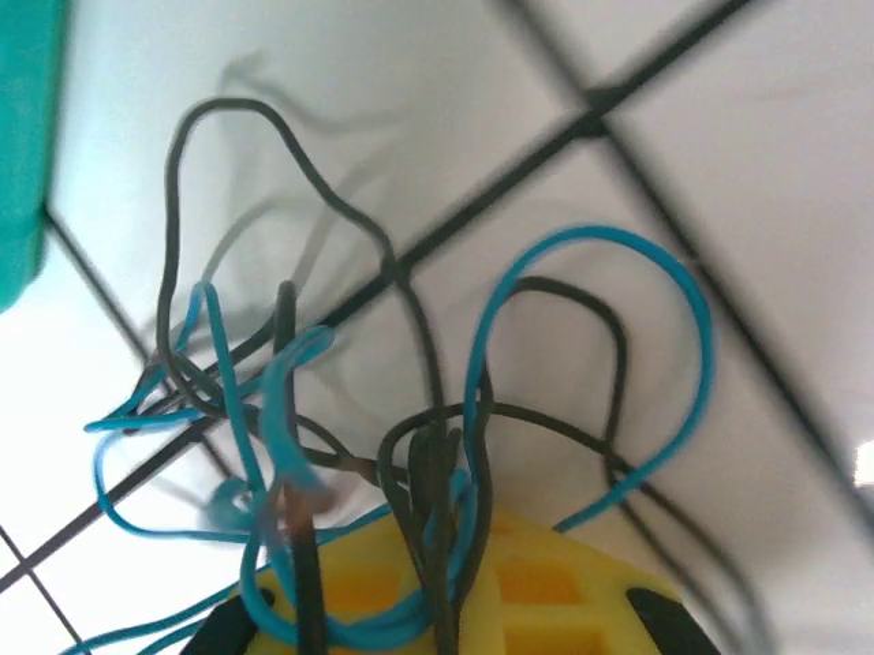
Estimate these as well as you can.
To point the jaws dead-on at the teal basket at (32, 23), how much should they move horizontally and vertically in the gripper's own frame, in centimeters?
The in-plane displacement from the gripper axis to the teal basket at (32, 23) amounts to 7.3 centimeters to the left and 7.9 centimeters up.

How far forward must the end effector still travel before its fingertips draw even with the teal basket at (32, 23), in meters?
The remaining forward travel before the fingers are even with the teal basket at (32, 23) is 0.040 meters.

